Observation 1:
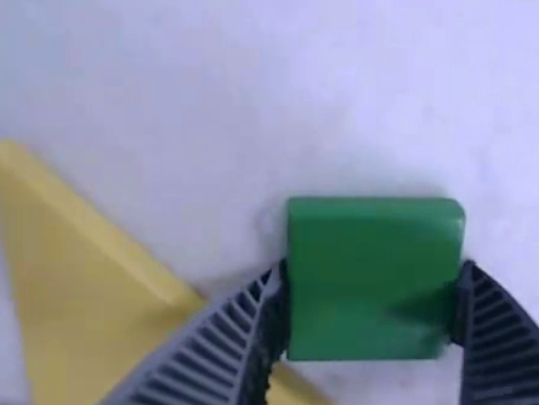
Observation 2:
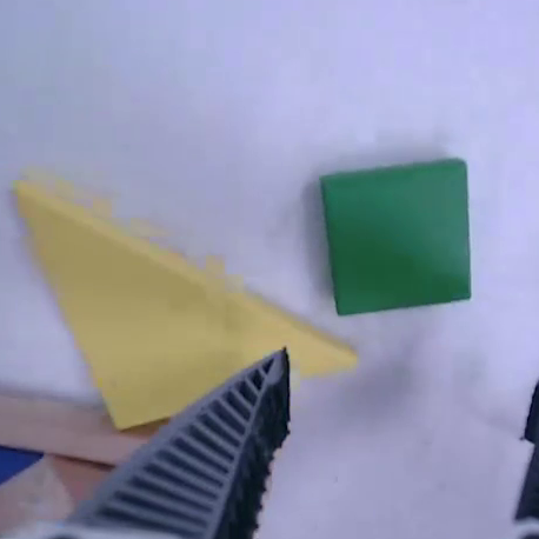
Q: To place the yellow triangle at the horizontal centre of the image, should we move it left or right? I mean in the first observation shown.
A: right
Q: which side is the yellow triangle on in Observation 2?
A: left
